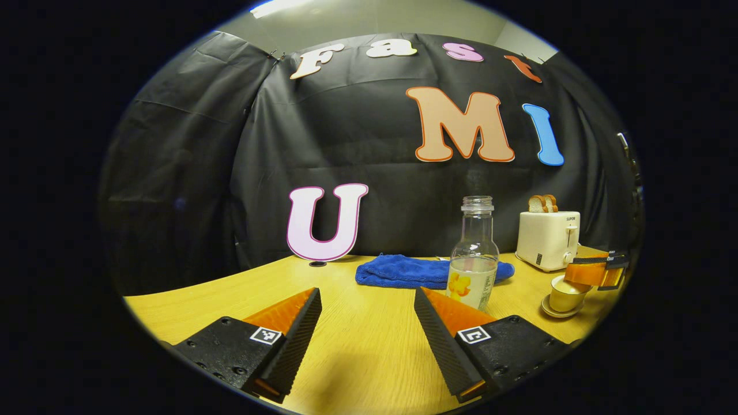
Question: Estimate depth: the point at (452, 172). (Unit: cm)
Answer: 55.8 centimetres

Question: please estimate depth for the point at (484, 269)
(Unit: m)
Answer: 0.178 metres

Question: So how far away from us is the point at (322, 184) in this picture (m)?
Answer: 0.693 metres

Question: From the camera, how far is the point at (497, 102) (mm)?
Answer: 462 millimetres

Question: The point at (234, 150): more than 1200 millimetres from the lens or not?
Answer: nope

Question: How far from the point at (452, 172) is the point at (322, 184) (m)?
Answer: 0.479 metres

